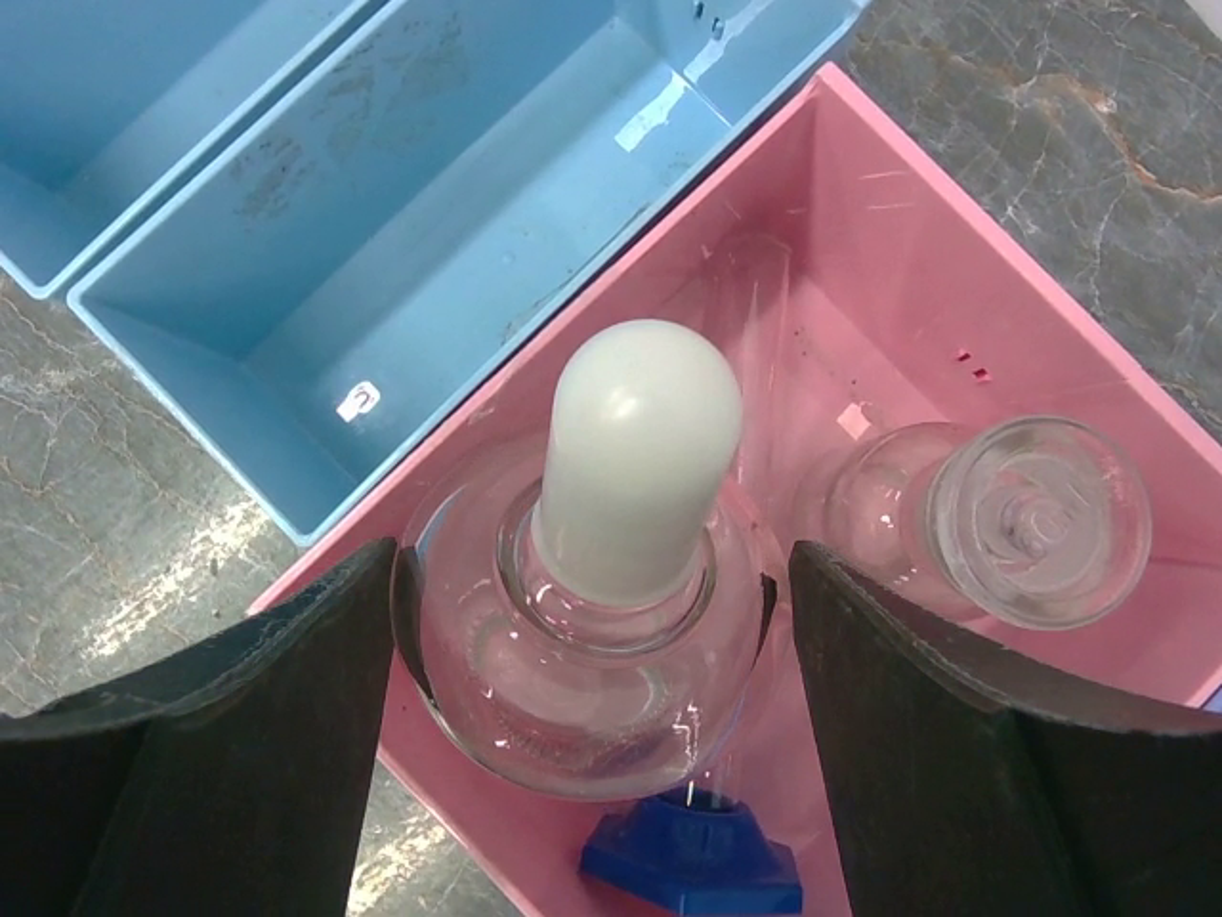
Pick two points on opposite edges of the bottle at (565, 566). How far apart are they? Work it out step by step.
Physical span ≈ 6.2 cm
Endpoints: (423, 580), (763, 547)
Span in the image = √((763 - 423)² + (580 - 547)²) = 342 px
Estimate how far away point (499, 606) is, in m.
0.12
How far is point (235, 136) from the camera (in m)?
0.16
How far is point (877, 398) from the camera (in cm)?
22.3
